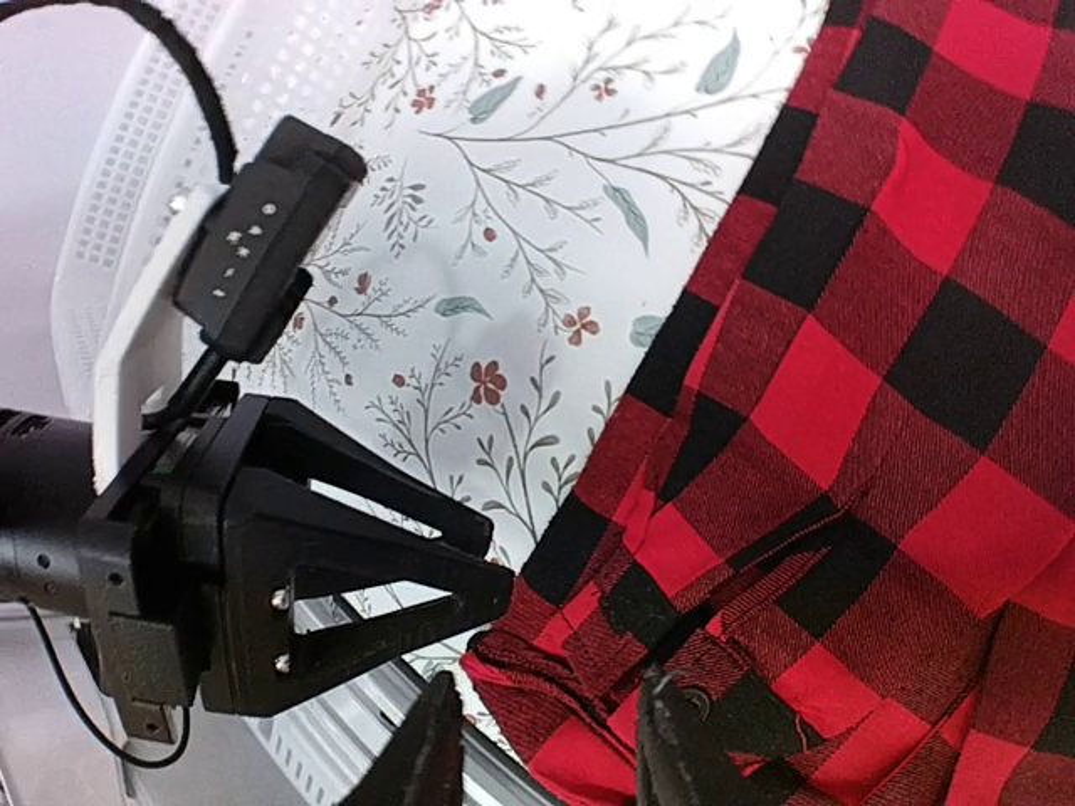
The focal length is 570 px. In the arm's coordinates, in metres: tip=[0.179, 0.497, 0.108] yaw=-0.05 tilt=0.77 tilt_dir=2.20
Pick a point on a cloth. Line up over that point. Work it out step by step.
Cloth: pixel (815, 521)
Where the gripper would land: (684, 604)
Offset right in the image ≈ 0.038 m
Offset up in the image ≈ 0.023 m
Image right, in the arm's axes = (cos(yaw), sin(yaw)) = (cos(-0.05), sin(-0.05)) = (0.999, -0.050)
Image up, in the arm's axes = (-sin(yaw), cos(yaw)) = (0.050, 0.999)
Move = offset right × image right + offset up × image up = 0.038 × (0.999, -0.050) + 0.023 × (0.050, 0.999) = (0.039, 0.021) m
Target = tip + move = (0.179, 0.497) + (0.039, 0.021) = (0.218, 0.518) m
Length of the move = √(0.039² + 0.021²) = 0.044 m
Lined up before moving (within 0.02 m)? 0.044 ≥ 0.02, so no
